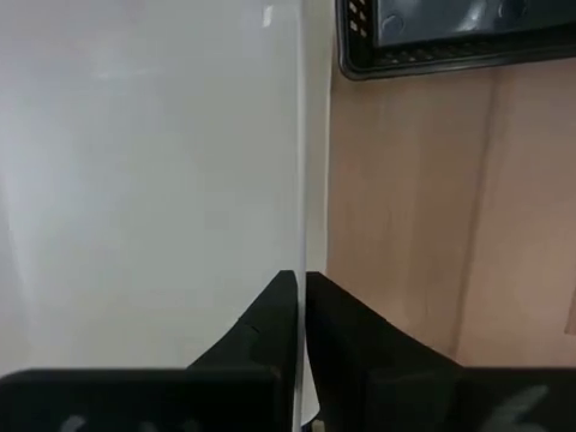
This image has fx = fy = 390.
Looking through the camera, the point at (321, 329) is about 8.2cm away.
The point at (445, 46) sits 19.7cm from the camera.
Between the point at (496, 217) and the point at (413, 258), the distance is 5.3cm.
